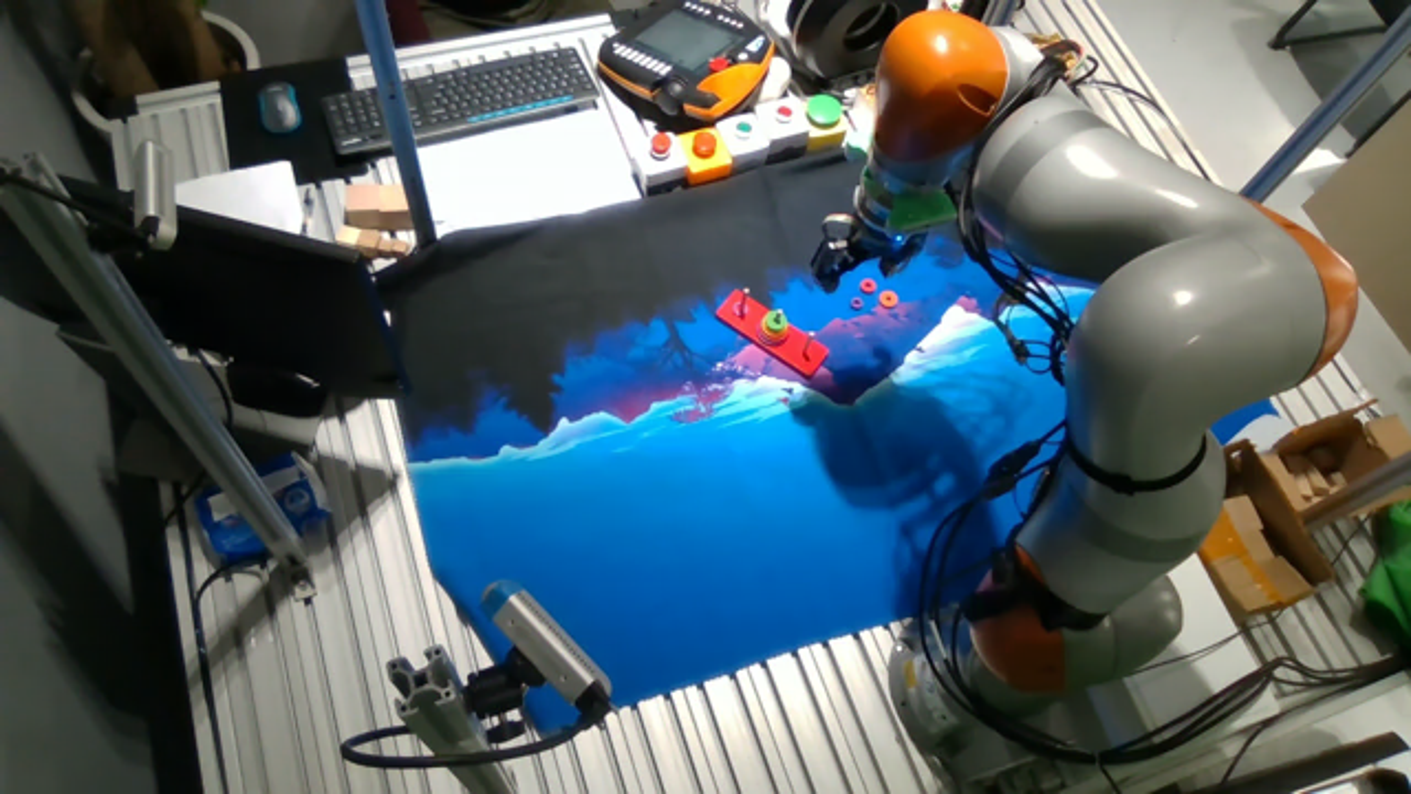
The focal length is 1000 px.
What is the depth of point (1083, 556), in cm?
88.6
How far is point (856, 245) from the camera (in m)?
1.24
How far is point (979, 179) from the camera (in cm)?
89.5
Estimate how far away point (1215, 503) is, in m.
0.83
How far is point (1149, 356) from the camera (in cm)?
70.3
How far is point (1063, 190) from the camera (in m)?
0.83
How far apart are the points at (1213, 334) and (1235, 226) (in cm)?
11.8
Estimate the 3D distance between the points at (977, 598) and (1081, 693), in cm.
13.1
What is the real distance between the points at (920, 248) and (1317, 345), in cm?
62.1
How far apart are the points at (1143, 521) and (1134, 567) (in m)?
0.06
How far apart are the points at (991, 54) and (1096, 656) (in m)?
0.58
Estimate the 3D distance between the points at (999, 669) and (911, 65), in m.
0.59
